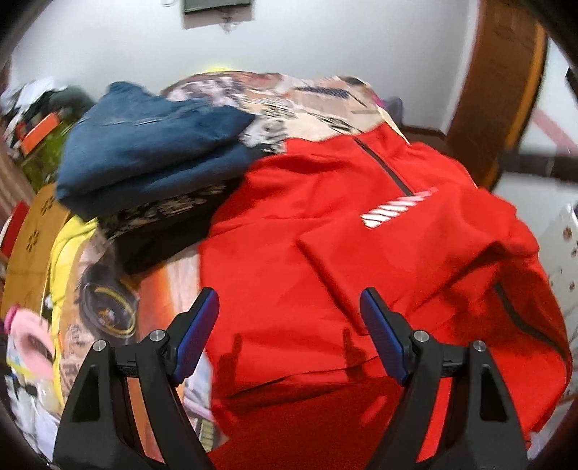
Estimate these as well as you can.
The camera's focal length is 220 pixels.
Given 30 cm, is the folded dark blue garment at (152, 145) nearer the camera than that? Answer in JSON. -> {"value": true}
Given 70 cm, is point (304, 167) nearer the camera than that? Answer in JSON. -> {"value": true}
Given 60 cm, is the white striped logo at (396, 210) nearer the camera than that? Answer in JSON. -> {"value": true}
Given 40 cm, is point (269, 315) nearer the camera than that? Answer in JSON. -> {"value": true}
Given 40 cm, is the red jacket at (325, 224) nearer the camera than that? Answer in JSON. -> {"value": true}
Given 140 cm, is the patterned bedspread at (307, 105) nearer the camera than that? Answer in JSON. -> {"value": true}
